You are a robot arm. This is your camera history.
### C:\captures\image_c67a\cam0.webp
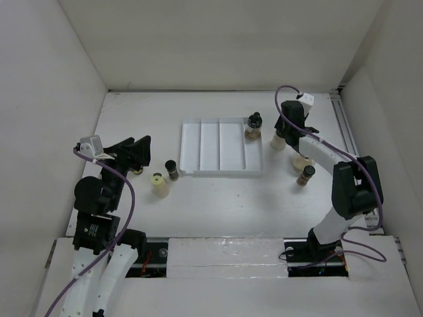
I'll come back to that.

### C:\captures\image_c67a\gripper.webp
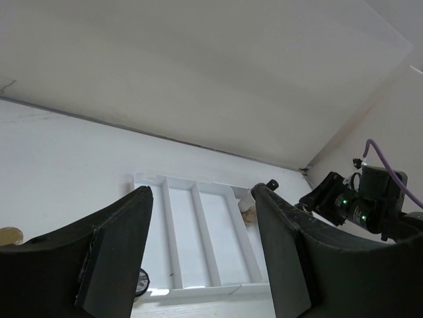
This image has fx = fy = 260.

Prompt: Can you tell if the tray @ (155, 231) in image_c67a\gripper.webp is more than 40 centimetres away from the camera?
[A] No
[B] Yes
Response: [B]

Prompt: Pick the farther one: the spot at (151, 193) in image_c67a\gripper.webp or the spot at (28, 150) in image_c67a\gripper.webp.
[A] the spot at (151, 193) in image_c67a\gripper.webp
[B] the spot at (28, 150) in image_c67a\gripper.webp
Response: [B]

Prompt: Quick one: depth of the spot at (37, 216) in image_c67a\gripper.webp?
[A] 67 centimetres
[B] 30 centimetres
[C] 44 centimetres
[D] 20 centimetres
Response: [C]

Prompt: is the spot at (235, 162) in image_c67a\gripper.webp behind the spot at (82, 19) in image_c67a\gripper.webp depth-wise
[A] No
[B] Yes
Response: [B]

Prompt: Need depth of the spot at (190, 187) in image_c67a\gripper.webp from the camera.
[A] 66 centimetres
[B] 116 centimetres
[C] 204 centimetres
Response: [A]

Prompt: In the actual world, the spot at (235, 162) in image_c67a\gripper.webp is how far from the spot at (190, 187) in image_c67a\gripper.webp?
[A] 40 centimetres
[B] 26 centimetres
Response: [B]

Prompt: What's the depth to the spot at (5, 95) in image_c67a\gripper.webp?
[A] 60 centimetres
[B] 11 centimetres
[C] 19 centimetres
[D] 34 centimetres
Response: [A]

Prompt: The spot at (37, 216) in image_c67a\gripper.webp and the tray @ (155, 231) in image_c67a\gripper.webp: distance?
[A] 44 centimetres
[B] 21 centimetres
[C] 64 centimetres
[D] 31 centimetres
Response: [B]

